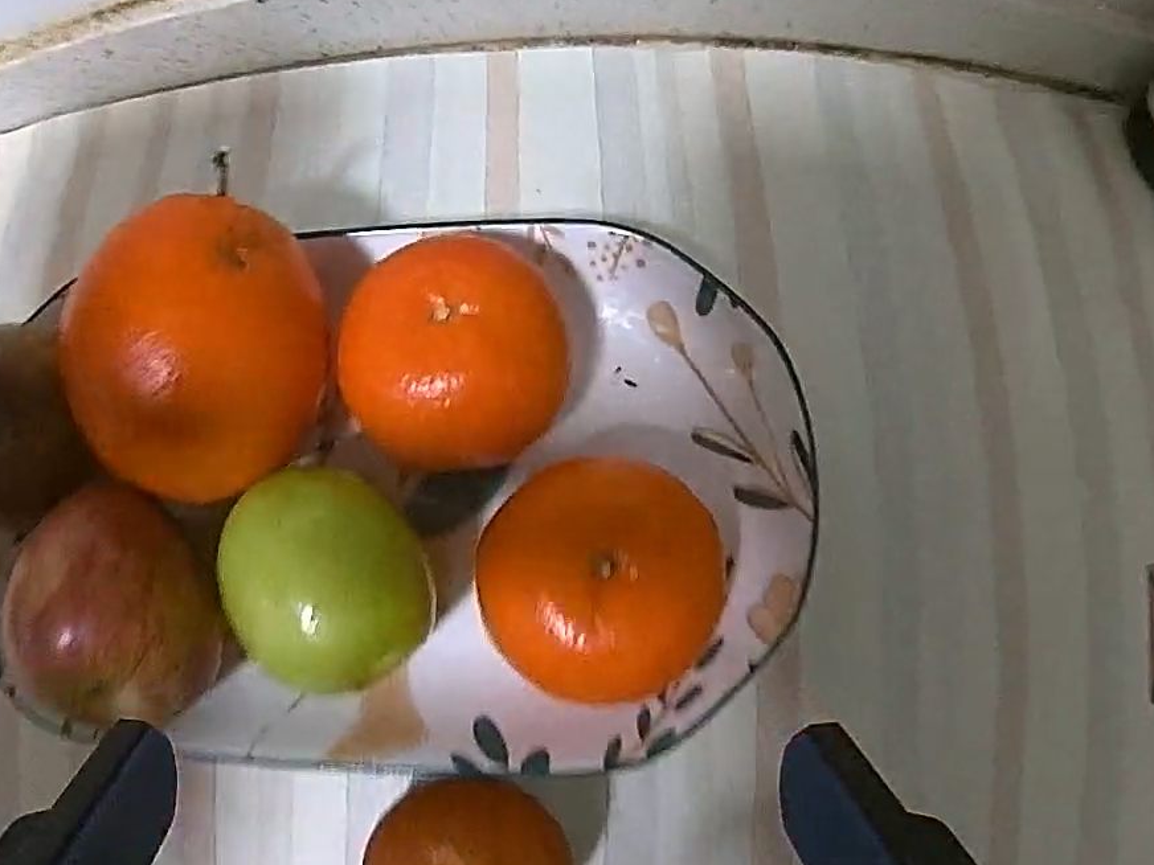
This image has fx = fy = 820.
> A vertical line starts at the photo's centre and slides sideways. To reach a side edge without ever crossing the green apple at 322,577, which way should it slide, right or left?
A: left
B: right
B: right
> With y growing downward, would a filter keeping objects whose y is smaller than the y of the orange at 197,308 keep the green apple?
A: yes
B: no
B: no
